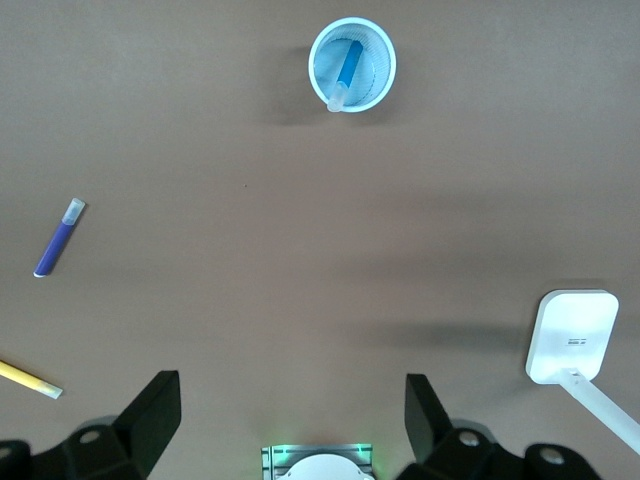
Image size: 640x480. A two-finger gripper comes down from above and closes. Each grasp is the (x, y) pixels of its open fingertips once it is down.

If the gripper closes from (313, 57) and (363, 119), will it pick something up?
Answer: No

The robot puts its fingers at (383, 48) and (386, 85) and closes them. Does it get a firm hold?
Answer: No

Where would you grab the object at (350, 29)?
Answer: [[312, 118], [366, 59]]

